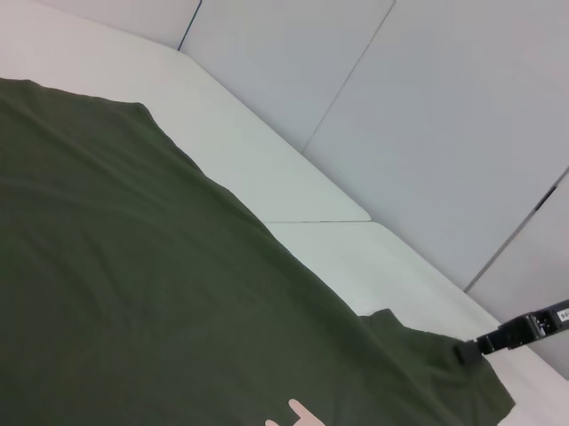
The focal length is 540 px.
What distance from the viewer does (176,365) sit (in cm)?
36.9

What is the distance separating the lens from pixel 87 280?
0.391 meters

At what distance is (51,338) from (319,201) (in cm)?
54.1

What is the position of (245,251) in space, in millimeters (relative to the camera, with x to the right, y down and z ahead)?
(-34, 36, 554)

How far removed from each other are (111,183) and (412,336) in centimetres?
35.3

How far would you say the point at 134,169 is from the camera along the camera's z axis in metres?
0.578

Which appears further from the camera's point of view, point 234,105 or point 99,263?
point 234,105

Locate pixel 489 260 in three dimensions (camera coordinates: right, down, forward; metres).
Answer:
(0.313, 0.066, 0.810)

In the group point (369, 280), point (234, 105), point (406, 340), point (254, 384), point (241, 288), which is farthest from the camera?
point (234, 105)

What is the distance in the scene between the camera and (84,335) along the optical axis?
34.6 cm

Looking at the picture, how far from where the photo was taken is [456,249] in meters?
0.839

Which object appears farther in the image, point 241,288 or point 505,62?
point 505,62

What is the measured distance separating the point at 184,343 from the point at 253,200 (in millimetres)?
318

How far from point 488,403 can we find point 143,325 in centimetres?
37.0

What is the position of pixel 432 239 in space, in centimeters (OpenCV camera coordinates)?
(24.4, 3.6, 86.1)

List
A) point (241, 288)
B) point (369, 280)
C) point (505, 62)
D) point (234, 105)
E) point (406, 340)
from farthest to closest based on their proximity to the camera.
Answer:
1. point (234, 105)
2. point (505, 62)
3. point (369, 280)
4. point (406, 340)
5. point (241, 288)

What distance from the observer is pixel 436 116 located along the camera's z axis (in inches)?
33.26

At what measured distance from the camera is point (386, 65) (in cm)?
88.8

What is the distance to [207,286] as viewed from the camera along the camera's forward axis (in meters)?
0.466

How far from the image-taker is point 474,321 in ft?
2.441

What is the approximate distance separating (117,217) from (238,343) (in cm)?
16.0

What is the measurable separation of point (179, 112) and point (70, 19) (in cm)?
27.5
